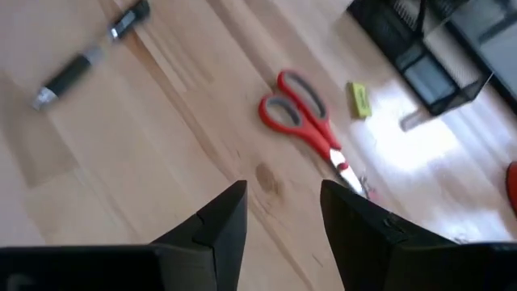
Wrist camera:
Q: Sliding a ruler held flat across the picture from its top edge downward, which of the scissors at x=307, y=121 or the pen at x=90, y=56 does the ruler reach first?
A: the pen
Q: Suppose the scissors at x=307, y=121 is centered in the frame; which way should the camera turn to center the pen at x=90, y=56 instead, left or right?
A: left
Q: With y growing downward, would a filter keeping objects whose y is smaller than the y of the scissors at x=307, y=121 keep the pen at x=90, y=56?
A: yes
